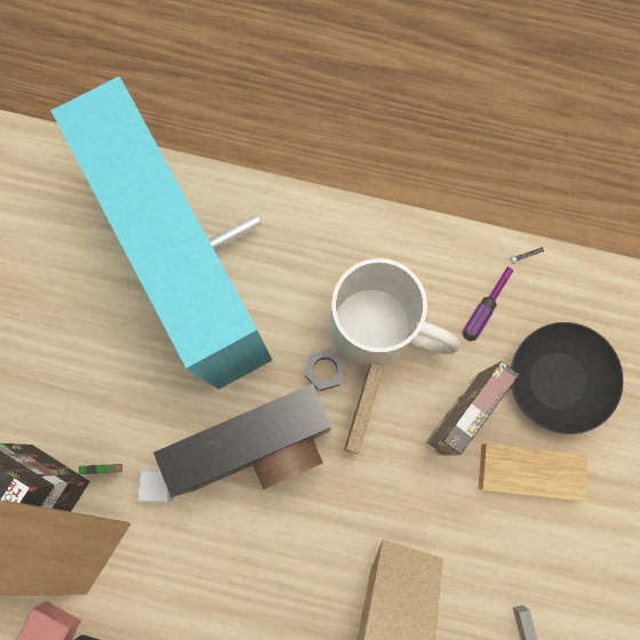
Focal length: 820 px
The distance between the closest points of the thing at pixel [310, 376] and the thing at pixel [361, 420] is 20 mm.
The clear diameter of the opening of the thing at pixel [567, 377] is 93 mm.
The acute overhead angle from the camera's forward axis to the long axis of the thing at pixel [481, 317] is 33°.
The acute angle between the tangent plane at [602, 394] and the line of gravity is 45°.
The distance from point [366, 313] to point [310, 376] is 77 mm.
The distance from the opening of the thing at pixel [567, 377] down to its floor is 28 mm.
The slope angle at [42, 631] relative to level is 0°.
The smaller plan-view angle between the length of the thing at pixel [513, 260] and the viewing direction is 71°.
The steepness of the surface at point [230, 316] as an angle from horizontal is 0°.
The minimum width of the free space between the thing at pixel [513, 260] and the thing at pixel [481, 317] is 6 mm.
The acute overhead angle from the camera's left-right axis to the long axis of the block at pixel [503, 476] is 6°.
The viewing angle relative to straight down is 10°.
